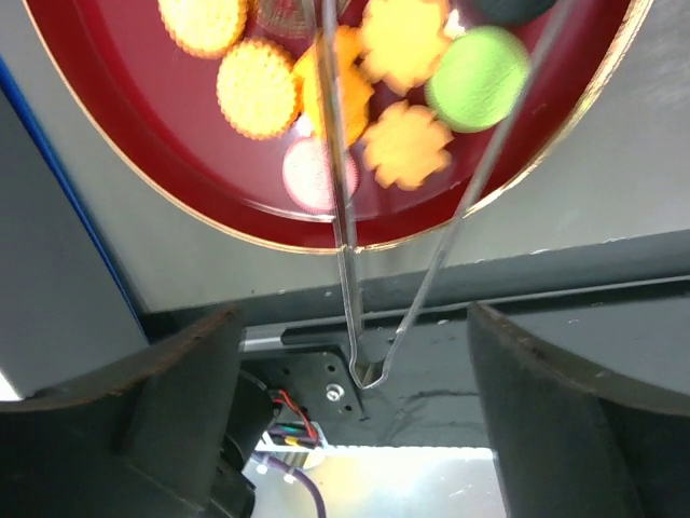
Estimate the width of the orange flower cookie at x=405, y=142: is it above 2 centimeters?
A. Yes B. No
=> A
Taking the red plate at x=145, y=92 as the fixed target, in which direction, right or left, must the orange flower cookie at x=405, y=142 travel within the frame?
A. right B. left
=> B
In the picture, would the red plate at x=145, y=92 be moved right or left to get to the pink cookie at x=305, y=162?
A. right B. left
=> A
